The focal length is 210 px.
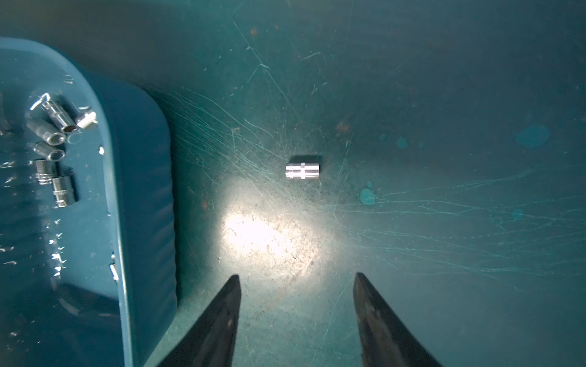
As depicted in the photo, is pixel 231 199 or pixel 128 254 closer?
pixel 128 254

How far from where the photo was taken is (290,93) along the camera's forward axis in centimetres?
15.8

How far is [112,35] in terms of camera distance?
0.168 m

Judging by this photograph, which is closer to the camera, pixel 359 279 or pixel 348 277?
pixel 359 279

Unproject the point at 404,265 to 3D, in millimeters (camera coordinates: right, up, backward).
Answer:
(93, -68, -170)

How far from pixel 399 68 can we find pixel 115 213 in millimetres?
202

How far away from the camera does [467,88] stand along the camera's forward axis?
0.143 meters

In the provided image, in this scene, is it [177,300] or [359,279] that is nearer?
[359,279]

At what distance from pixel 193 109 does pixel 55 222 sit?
183mm

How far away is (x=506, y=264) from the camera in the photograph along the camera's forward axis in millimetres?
159

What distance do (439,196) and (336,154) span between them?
0.275 feet

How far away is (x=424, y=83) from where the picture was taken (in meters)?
0.146

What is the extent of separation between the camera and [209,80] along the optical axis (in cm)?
16.5

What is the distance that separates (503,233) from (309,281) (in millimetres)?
155

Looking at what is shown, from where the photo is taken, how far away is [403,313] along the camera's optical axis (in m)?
0.177

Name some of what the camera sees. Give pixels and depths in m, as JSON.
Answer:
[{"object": "box wall", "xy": [142, 190], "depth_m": 0.138}]

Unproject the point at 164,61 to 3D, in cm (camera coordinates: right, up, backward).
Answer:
(-10.3, 8.7, -16.6)

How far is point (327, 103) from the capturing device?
0.513ft
